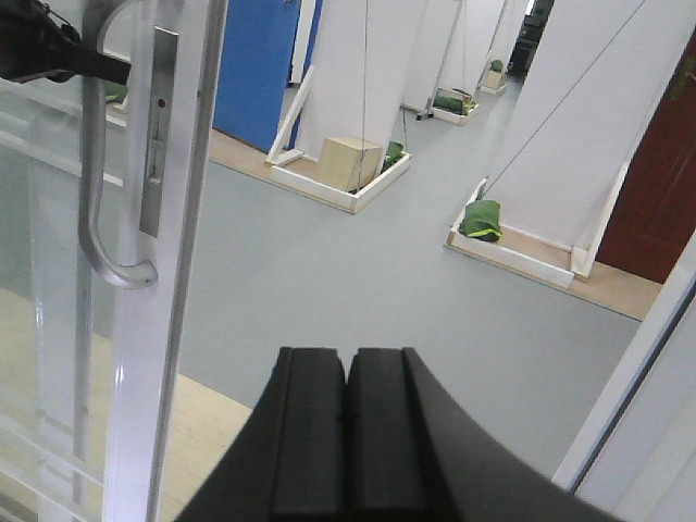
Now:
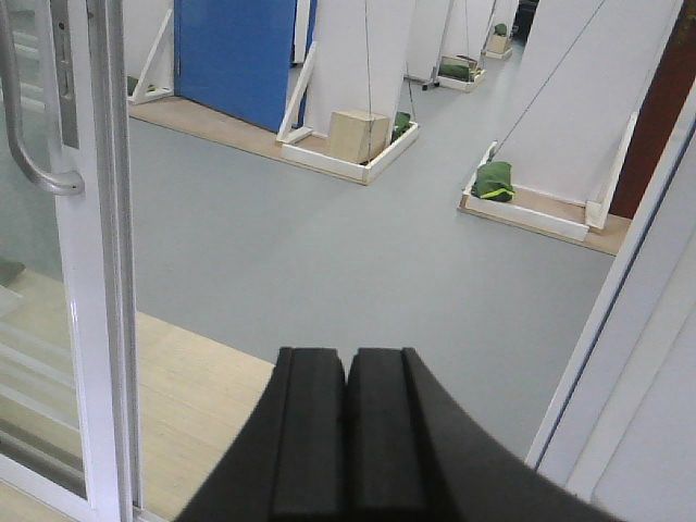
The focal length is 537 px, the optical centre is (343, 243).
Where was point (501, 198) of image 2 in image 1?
[489, 238]
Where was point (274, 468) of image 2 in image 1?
on the gripper
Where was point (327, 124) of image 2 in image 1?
[319, 149]
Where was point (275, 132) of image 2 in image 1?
[266, 152]
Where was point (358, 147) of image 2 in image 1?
[348, 175]
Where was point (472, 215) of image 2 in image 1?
[458, 253]
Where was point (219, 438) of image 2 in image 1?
[176, 487]
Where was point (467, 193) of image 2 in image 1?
[454, 230]
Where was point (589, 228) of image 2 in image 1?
[575, 276]
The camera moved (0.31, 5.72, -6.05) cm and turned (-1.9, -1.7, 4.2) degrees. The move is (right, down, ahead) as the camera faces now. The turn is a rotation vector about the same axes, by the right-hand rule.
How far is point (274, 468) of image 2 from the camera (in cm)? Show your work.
Match in image 1: it moves with the camera, so can't triangulate
Depth by eye ≈ 7.6 cm
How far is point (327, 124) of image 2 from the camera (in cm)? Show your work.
Match in image 1: (319, 149)
Lens distortion: small
Corrected for the turn = (319, 149) rotated by (1.9, 1.7, -4.2) degrees = (327, 132)
Disparity in y = 132 - 124 = 8 px, too small to triangulate
Depth by eye ≈ 332.3 cm
